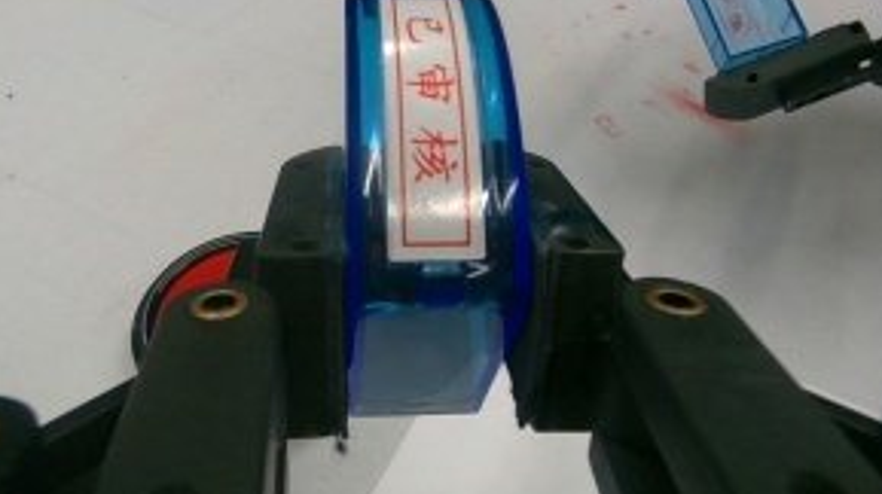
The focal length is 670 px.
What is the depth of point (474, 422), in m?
0.192
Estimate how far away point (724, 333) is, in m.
0.072
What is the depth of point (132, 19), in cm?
33.4
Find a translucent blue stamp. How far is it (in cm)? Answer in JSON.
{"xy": [437, 242], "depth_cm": 9.0}
